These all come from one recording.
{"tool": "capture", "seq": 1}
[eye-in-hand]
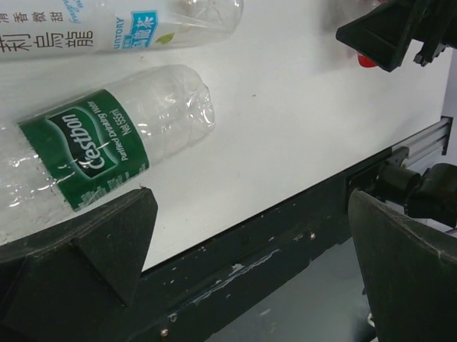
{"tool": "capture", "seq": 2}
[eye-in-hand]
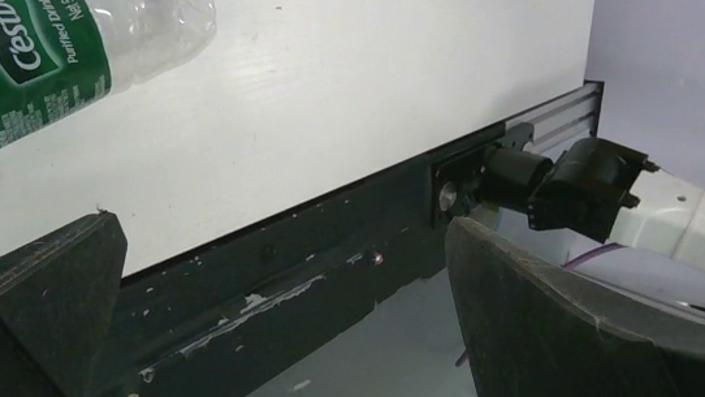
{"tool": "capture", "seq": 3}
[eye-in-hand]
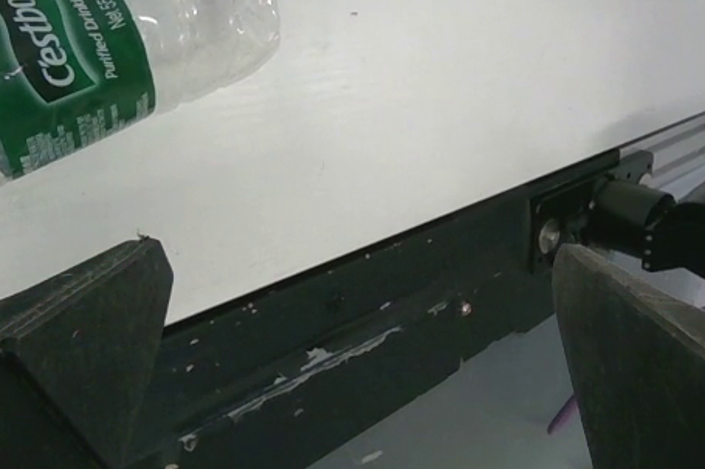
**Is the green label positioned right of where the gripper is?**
No

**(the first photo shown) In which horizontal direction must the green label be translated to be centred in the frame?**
Right

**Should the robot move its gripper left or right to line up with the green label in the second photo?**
Left

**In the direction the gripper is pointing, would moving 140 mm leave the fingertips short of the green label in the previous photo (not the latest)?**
No

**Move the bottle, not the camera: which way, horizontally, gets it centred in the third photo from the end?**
Right

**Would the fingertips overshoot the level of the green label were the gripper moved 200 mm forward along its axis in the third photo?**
Yes

